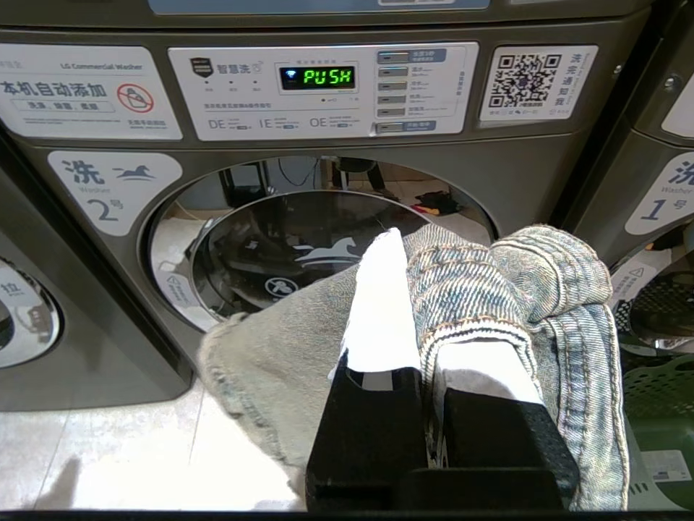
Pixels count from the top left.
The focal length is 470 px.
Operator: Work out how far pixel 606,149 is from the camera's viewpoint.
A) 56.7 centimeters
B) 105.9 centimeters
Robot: A
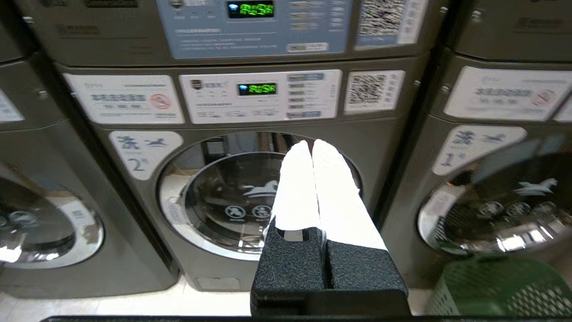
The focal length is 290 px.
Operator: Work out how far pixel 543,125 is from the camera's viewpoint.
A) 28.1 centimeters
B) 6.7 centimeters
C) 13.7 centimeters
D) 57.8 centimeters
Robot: D
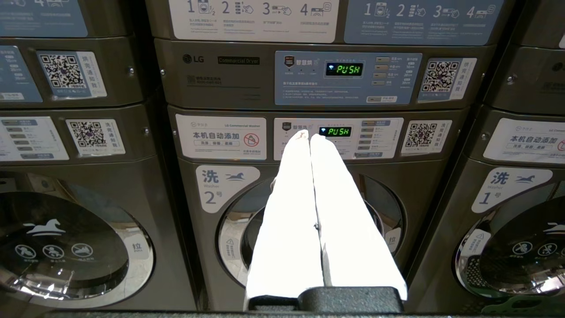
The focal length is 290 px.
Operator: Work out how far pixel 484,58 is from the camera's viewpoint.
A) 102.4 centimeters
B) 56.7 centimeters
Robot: B
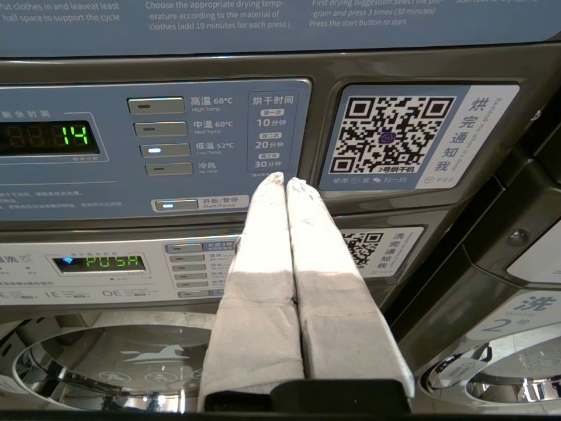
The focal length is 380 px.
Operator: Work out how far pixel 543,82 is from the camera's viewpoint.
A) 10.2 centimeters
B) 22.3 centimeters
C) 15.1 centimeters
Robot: B
